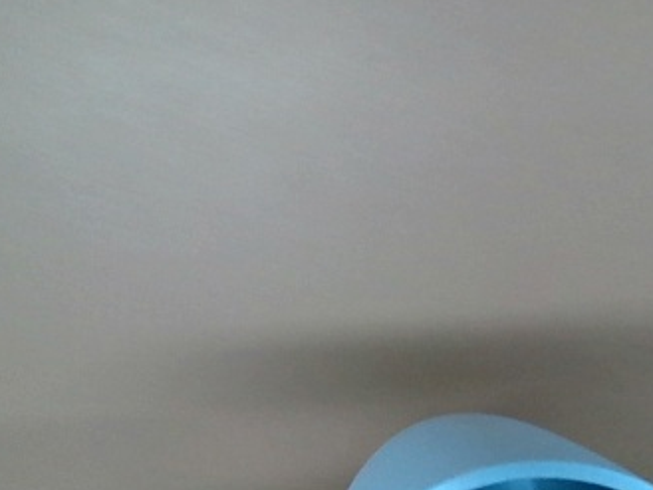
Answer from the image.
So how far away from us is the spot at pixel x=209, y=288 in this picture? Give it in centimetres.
31.5
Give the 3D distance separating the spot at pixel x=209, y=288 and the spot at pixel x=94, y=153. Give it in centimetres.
6.9
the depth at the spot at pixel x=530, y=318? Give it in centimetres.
31.3
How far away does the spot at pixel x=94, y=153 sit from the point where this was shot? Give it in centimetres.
31.0
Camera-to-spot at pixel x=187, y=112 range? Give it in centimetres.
30.8
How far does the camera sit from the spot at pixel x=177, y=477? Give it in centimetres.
32.2
